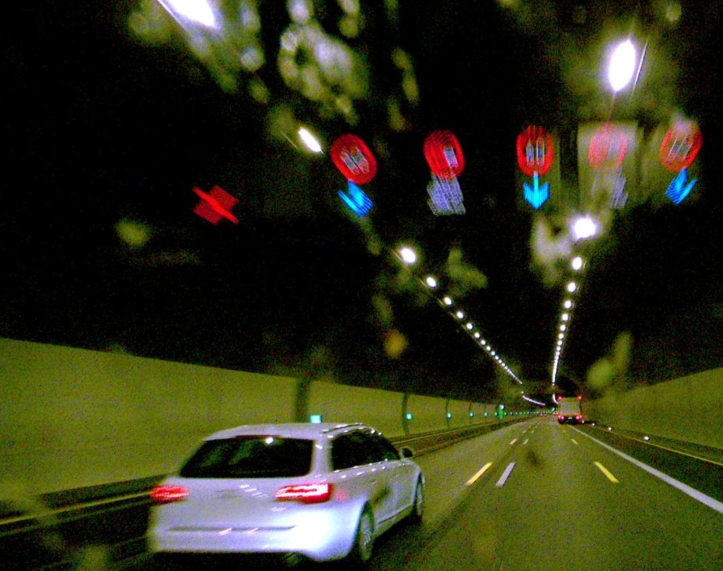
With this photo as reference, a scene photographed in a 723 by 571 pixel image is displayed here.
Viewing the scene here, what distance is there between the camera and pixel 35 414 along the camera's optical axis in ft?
48.7

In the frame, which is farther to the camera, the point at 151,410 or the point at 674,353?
the point at 674,353

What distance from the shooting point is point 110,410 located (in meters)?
16.9

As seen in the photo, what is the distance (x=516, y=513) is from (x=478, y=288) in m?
25.2

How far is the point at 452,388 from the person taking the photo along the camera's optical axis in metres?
63.9

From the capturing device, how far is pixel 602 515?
340 inches

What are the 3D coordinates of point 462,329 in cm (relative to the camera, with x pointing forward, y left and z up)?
(4454, -705, -278)

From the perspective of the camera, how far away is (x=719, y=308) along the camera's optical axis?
61.1 ft

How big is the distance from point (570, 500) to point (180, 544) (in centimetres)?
750

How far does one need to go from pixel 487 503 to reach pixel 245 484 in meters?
6.54

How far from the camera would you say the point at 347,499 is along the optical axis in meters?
5.97

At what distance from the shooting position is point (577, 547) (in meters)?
6.62

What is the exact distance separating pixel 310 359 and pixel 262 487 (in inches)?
913

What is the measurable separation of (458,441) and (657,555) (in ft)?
92.8

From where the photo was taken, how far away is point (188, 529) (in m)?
4.71

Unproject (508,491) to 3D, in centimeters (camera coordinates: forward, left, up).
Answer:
(1211, -285, -392)

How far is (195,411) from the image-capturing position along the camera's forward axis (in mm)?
20505

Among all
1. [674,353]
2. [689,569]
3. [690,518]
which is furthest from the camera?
[674,353]

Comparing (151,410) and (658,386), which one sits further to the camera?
(658,386)

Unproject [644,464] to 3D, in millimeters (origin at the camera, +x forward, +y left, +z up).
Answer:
(16874, -8036, -4894)

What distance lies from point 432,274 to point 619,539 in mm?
22471

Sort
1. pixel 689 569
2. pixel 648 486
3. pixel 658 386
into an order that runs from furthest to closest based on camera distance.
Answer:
pixel 658 386 → pixel 648 486 → pixel 689 569

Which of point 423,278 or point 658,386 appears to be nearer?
point 423,278
